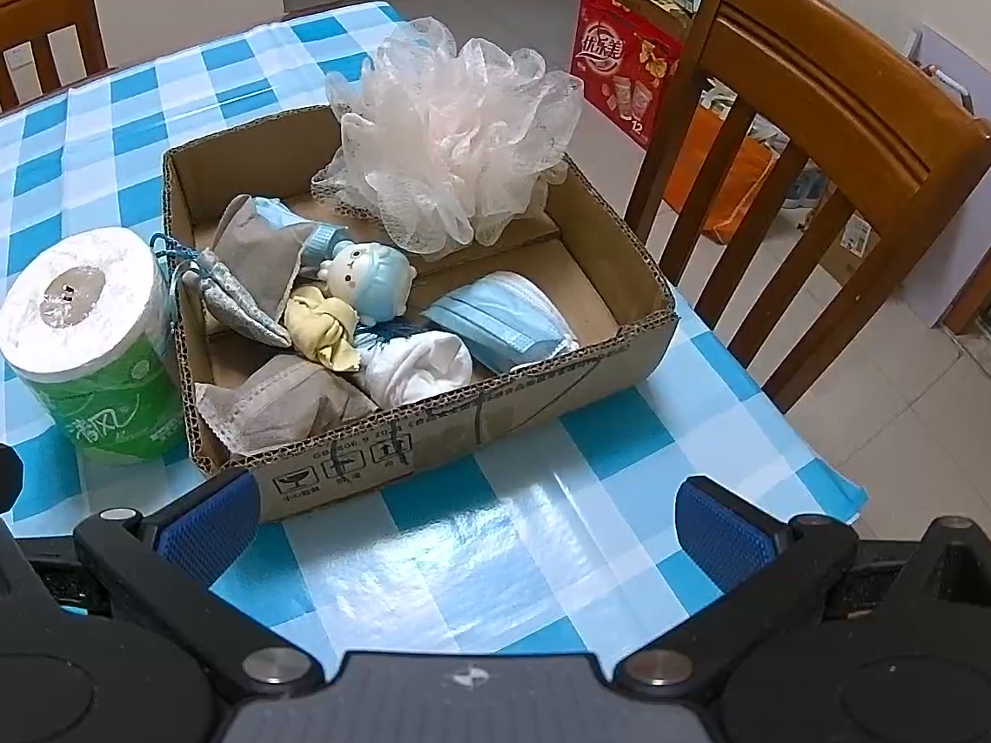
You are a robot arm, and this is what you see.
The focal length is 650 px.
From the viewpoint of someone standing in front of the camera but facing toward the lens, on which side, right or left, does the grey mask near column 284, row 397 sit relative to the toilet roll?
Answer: Left
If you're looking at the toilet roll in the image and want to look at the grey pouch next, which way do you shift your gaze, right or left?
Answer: Right
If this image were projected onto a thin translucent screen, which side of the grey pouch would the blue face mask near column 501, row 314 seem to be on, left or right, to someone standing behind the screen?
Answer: Left
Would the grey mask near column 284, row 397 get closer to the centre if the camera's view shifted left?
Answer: Yes
